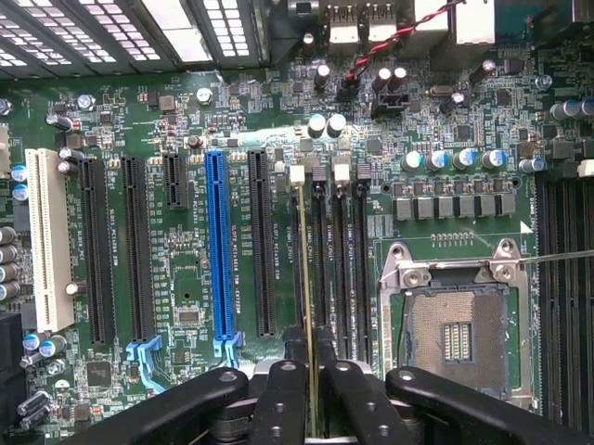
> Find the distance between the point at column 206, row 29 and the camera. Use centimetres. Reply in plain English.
The camera is separated from the point at column 206, row 29 by 14.4 cm.
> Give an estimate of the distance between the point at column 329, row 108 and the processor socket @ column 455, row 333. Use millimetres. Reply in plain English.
Straight-line distance, the point at column 329, row 108 to the processor socket @ column 455, row 333: 130 mm.
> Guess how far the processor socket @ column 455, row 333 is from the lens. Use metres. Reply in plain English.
Looking through the camera, the processor socket @ column 455, row 333 is about 0.184 m away.
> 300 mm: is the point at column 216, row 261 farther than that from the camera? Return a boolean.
False
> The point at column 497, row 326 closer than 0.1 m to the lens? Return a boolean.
False
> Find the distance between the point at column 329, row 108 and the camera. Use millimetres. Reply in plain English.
The point at column 329, row 108 appears at a camera distance of 183 mm.
